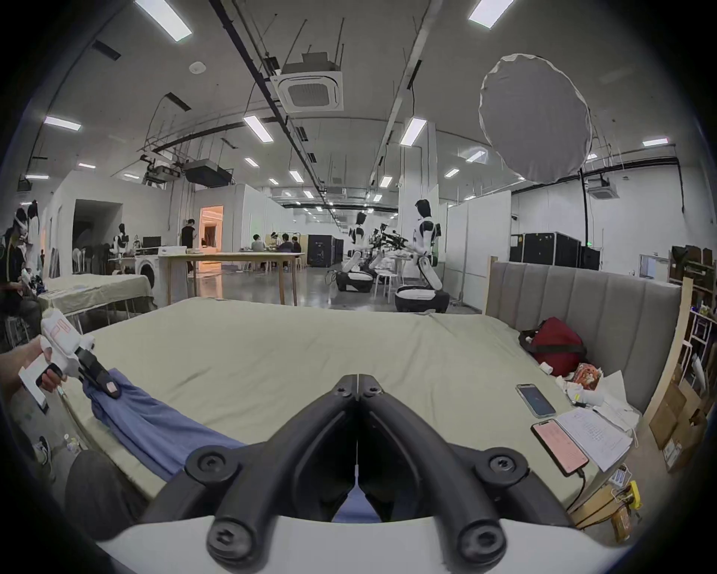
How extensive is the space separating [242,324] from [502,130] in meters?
1.886

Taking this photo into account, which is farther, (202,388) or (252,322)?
(252,322)

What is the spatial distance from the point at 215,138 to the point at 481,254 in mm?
8702

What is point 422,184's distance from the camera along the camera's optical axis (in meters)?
5.591

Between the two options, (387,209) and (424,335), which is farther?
(387,209)

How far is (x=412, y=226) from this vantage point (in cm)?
580.9

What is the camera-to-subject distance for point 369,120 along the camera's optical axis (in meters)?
5.221

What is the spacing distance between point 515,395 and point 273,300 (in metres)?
3.587

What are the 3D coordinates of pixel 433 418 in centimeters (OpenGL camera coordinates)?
(15.8, -27.7, -37.6)

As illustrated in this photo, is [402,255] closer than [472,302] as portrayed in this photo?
No

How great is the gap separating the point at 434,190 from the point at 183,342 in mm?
4025

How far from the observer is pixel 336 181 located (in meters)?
8.244

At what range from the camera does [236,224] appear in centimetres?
616.7

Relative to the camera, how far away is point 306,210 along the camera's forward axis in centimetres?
769.2

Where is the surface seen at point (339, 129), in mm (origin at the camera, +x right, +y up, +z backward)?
(-623, 5182, -5714)

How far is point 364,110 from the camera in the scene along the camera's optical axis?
15.514 feet

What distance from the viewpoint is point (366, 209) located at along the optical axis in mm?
7769

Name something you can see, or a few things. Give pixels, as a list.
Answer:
- shirt (156, 424)
- grey headboard (601, 295)
- red bag (555, 345)
